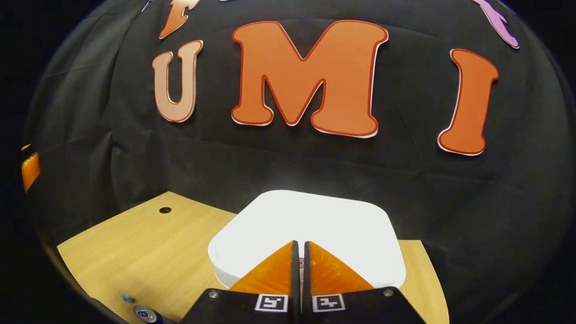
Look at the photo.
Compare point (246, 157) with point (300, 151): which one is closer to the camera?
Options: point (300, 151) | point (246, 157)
point (300, 151)
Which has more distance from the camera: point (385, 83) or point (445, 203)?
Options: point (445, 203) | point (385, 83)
point (445, 203)
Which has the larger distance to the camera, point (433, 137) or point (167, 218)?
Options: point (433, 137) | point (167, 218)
point (167, 218)
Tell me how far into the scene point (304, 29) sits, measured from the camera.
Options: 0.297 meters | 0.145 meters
0.297 meters
